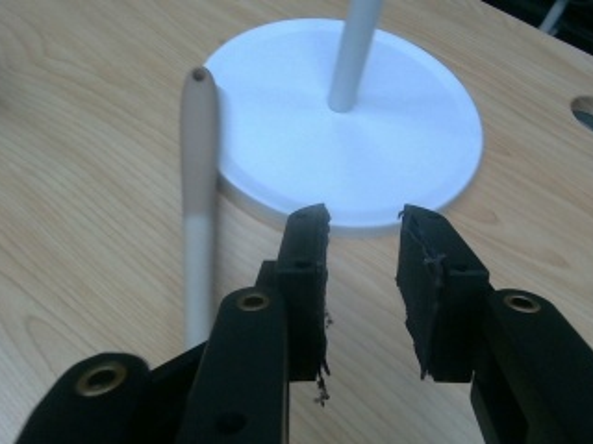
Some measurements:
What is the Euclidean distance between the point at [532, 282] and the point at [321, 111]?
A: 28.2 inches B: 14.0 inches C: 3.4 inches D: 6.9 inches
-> D
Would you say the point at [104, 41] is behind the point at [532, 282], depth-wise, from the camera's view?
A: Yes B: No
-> A
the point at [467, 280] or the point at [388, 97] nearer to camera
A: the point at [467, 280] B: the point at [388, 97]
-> A
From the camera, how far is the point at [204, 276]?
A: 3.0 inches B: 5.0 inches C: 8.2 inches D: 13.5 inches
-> C
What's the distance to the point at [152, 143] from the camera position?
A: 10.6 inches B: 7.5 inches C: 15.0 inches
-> A
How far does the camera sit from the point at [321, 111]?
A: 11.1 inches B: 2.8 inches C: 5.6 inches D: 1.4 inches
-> A
